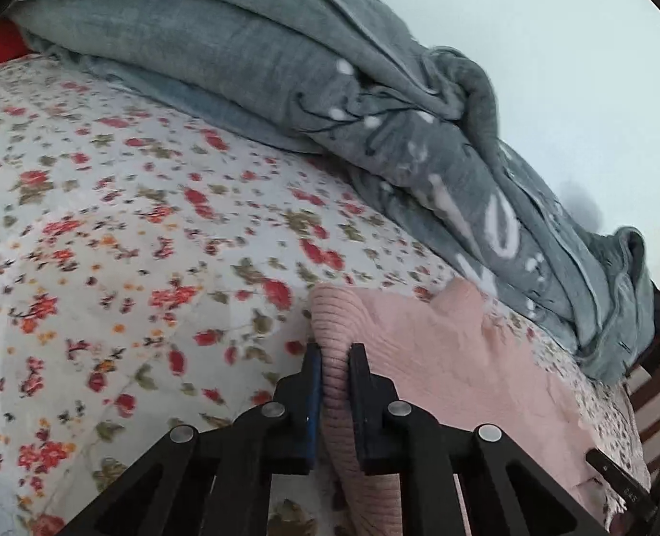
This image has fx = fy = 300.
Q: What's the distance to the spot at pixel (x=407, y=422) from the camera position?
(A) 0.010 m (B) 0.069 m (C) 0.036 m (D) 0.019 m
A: B
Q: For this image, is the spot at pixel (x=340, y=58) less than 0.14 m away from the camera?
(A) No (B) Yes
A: A
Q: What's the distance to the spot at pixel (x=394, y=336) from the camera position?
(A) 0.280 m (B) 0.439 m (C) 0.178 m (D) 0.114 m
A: C
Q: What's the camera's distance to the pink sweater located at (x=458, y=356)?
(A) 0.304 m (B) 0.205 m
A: B
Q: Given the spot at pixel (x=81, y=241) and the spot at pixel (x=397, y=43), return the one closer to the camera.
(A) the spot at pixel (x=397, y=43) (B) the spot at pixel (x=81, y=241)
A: B
